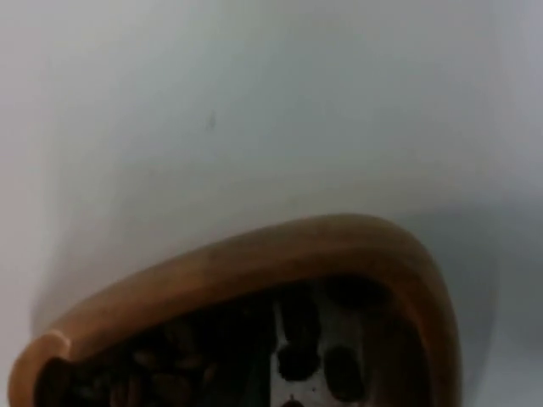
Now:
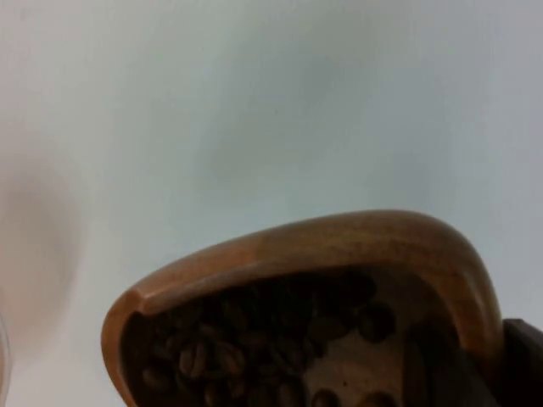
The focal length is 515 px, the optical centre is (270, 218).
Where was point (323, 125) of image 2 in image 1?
[341, 138]
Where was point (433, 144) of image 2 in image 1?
out of view
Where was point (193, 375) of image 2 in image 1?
moved
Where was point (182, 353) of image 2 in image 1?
moved
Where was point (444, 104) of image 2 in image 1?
out of view
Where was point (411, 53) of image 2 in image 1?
out of view
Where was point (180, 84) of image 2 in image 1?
out of view
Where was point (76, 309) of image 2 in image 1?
out of view
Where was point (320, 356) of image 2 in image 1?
moved
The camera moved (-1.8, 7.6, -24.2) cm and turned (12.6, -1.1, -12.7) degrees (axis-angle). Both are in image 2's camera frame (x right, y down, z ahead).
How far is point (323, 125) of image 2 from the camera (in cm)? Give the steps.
Match in image 1: (341, 138)
Lens distortion: small
With the camera's turn undone = (341, 138) rotated by (-12.6, 1.1, 12.7) degrees = (354, 270)
Parallax in y = 270 - 125 = 145 px
Pixels from centre = 270 - 218 = 52 px
Depth = (focal length * move down - pixels from centre * move ahead) / parallax = (515 * 7.6 - 52 * (-24.2)) / 145 = (3914 - (-1258.4)) / 145 = 5172.4 / 145 = 35.7 cm
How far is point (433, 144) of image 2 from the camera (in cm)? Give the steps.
Match in image 1: out of view, so can't triangulate
Depth by eye ≈ 35.8 cm
